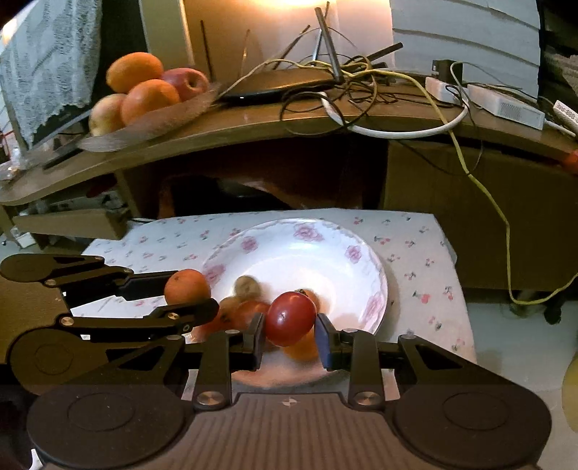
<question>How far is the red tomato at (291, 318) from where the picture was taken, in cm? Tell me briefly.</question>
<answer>Measured from the camera, the red tomato at (291, 318) is 13.3 cm away.</answer>
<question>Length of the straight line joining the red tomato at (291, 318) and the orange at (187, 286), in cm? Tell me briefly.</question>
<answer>distance from the red tomato at (291, 318) to the orange at (187, 286) is roughly 8.4 cm</answer>
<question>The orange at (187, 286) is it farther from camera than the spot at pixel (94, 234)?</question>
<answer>nope</answer>
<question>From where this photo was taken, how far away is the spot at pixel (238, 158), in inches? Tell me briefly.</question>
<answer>Seen from the camera, the spot at pixel (238, 158) lies at a depth of 15.9 in.</answer>
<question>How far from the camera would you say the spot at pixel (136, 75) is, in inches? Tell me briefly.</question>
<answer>The camera sees the spot at pixel (136, 75) at a depth of 11.3 in.</answer>
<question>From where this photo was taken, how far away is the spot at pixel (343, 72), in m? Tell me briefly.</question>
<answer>Along the camera's viewing axis, the spot at pixel (343, 72) is 0.360 m out.</answer>
